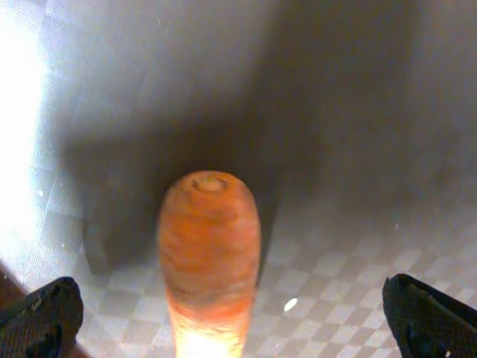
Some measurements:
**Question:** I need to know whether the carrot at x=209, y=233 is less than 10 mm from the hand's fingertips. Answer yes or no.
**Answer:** No.

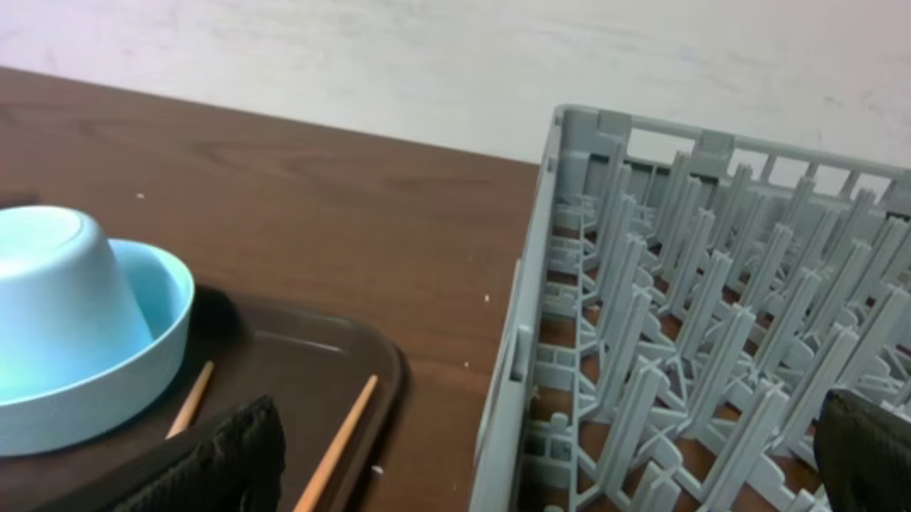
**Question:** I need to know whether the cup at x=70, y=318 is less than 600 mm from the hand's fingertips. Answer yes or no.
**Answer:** Yes.

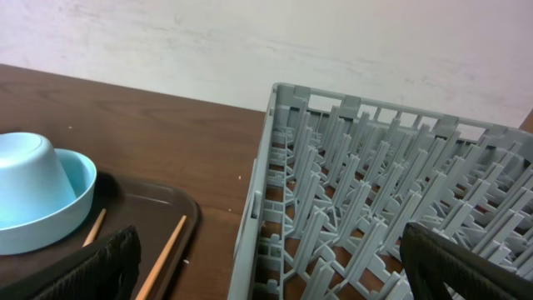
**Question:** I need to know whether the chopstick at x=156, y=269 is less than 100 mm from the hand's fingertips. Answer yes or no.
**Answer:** No.

